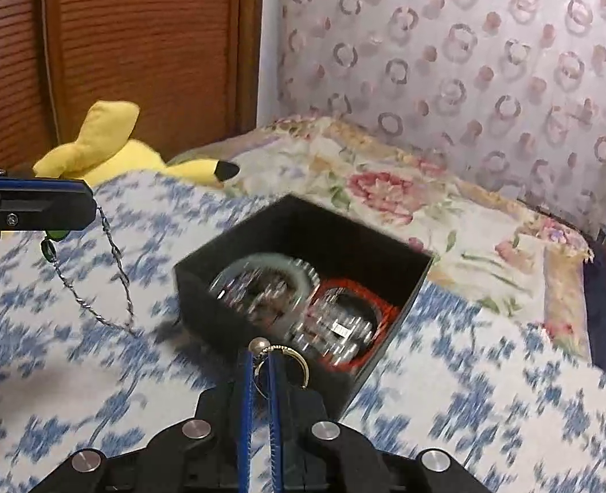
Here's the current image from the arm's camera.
> So how far away from us is the point at (287, 395) in this picture? Answer in feet.
The depth is 0.3 feet.
> What's the z-distance of the point at (63, 58) from the camera? Answer in feet.
I'd estimate 2.0 feet.
> What depth would a depth sensor at the camera report for the point at (491, 135)? Answer in feet.
The depth is 5.5 feet.
> Check: the point at (465, 154) nearer than 10 feet to camera?
yes
